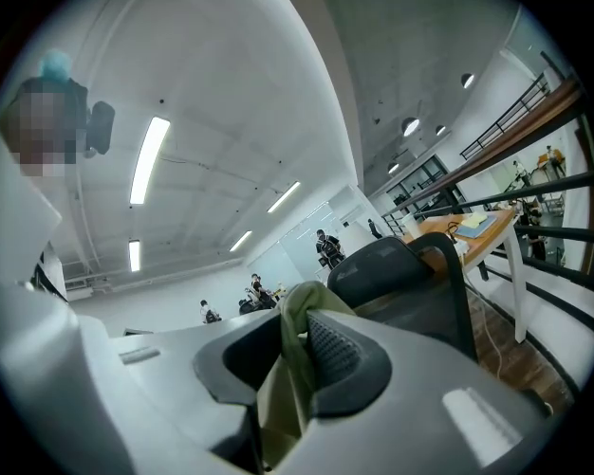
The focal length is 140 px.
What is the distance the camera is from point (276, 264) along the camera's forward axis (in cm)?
531.9

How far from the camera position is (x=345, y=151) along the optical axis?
97.65 inches

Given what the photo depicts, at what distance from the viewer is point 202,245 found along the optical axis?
4.848m

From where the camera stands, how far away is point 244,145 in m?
2.630

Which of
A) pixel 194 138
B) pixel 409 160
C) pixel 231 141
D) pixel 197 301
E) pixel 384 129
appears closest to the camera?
pixel 194 138

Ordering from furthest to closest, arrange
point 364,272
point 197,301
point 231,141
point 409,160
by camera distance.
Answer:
point 409,160 > point 197,301 > point 231,141 > point 364,272

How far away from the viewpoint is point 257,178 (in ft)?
12.466

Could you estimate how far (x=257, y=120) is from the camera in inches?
89.46

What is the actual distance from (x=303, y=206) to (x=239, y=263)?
3.651 m

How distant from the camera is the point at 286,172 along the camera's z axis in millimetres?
4422

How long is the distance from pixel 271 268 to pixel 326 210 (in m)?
2.977

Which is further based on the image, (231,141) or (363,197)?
(363,197)

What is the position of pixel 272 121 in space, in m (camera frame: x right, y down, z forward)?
(-0.486, -2.382, 2.462)

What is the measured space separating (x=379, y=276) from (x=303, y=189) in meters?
4.659

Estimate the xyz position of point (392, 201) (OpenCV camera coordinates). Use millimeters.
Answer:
(4108, -1563, 5450)

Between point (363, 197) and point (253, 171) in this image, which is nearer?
point (253, 171)

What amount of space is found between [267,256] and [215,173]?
11.543ft

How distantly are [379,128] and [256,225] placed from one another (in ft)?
17.435

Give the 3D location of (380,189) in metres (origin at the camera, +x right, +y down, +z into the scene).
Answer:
(3.435, -1.987, 5.244)

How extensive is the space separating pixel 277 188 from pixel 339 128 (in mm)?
3208

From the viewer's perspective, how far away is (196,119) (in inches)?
63.05

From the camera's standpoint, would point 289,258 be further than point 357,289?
Yes

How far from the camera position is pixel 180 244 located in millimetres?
4058
